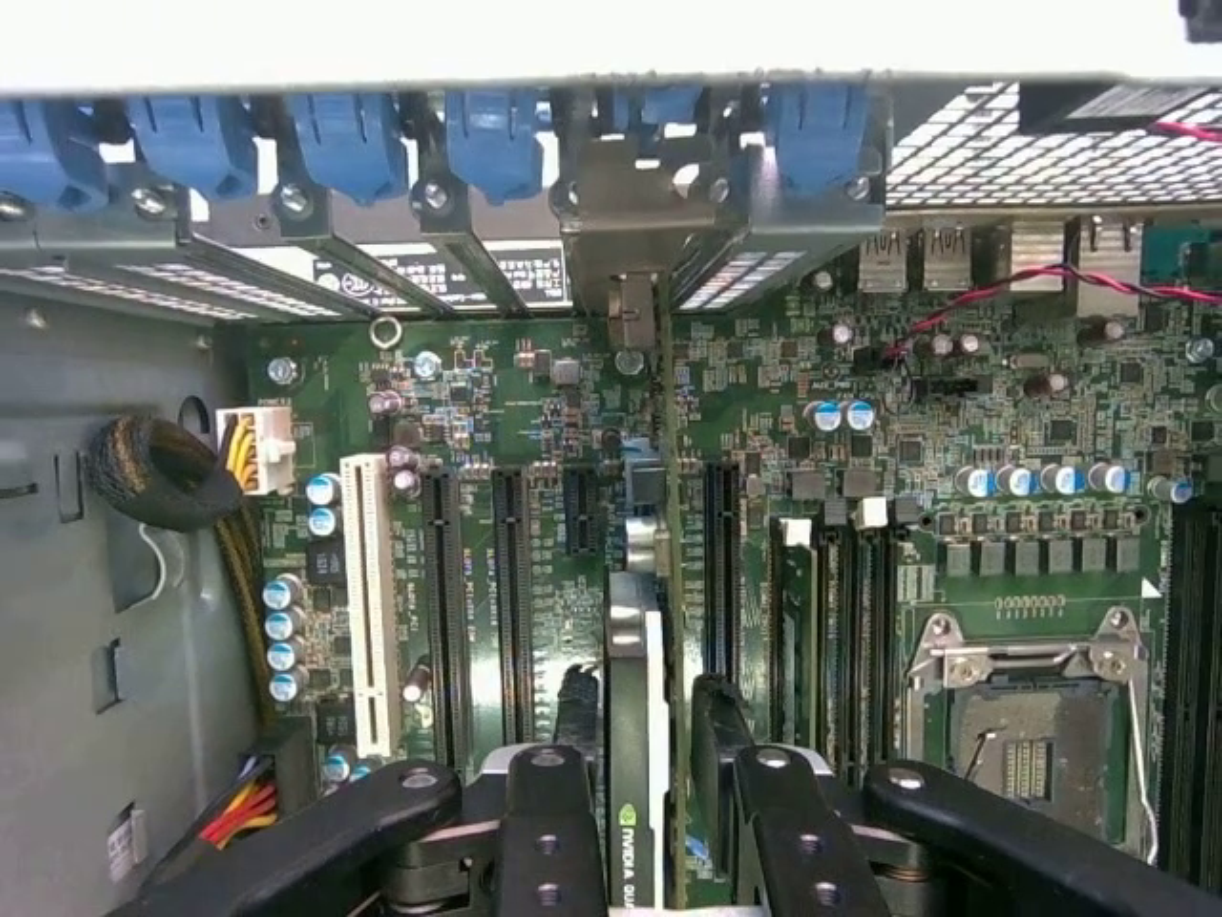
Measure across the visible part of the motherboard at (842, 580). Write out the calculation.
Real size ~ 26.6 cm
Edge pixels: (295, 622), (1171, 556)
Size in pixels = sqrt((1171 - 295)**2 + (622 - 556)**2) = 878 px
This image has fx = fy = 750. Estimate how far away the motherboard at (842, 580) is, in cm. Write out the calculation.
Distance = focal length * real size / size in pixels = 750 * 26.6 / 878 = 22.7 cm
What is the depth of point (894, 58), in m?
0.068
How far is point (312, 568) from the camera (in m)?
0.219
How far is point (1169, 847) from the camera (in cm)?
23.5
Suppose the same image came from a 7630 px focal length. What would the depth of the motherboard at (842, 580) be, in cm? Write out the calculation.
Distance = focal length * real size / size in pixels = 7630 * 26.6 / 878 = 231.2 cm
